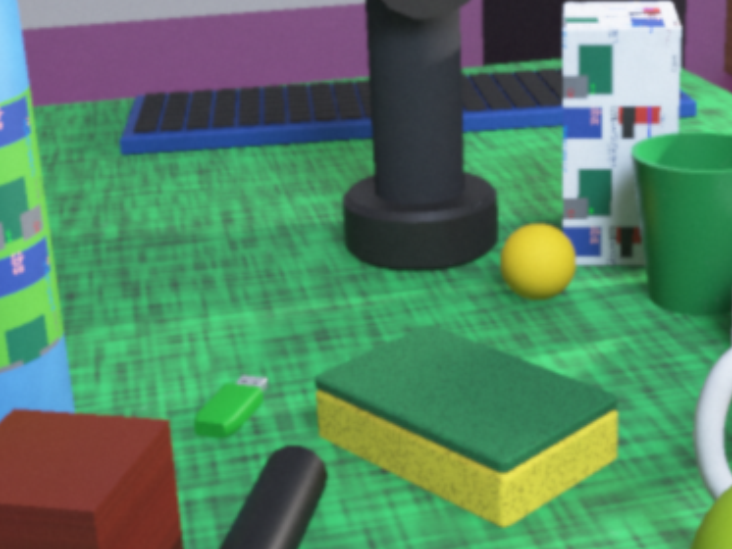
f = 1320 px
[INFO] the sponge at (468, 422) depth (from camera): 50.8 centimetres
[INFO] measured depth of the cup at (699, 214): 62.9 centimetres
[INFO] camera depth of the point at (34, 283): 55.1 centimetres
[INFO] the ball at (538, 261) depth: 66.3 centimetres
[INFO] the point at (303, 379) range from camera: 61.7 centimetres
[INFO] nearer the camera, the point at (589, 310) or the point at (383, 400): The point at (383, 400)
[INFO] the point at (191, 448) distance to camera: 56.4 centimetres
